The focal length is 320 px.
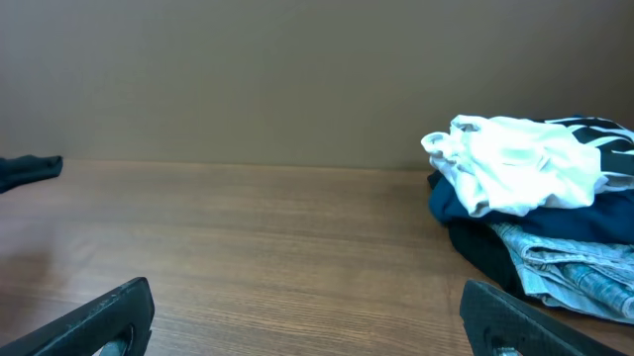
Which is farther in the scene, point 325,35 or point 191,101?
point 191,101

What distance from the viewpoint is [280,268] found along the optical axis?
38.0 cm

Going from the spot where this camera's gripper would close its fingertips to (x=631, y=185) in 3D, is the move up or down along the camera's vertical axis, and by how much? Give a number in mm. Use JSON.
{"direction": "up", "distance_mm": 27}

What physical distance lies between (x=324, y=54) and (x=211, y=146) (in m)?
0.300

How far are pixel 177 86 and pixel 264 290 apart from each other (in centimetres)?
45.4

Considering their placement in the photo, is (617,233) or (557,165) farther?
(557,165)

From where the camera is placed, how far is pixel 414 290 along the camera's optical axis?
33.9 centimetres

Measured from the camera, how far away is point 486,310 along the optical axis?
0.272 feet

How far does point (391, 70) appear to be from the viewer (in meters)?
0.535

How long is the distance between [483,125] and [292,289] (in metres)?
0.307

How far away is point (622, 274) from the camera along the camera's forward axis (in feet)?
0.894

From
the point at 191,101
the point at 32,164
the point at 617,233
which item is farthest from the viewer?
the point at 32,164

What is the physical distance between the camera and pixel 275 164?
0.660 metres

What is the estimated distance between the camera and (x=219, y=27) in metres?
0.554

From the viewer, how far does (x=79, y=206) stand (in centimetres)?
54.2

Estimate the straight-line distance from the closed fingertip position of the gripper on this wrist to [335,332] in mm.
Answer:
231

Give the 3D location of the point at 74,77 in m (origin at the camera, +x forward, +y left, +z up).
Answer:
(0.652, 0.490, 0.204)

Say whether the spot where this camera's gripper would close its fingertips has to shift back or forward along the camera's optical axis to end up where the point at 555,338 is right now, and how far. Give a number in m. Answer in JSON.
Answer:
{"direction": "back", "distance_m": 0.033}

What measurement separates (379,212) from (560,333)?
42.3cm

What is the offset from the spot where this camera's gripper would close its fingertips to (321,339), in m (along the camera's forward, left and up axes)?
(0.196, -0.007, -0.113)

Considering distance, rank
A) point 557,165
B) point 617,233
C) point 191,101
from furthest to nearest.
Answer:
point 191,101
point 557,165
point 617,233

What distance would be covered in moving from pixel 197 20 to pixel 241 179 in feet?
0.951

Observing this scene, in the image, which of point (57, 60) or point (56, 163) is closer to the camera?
point (57, 60)

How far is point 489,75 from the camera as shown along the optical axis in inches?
20.11

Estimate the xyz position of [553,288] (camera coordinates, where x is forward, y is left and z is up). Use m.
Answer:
(0.294, -0.222, -0.103)

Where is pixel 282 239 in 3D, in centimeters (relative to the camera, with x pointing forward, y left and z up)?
(43.1, 4.2, -8.4)

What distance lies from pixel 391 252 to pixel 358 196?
149 mm
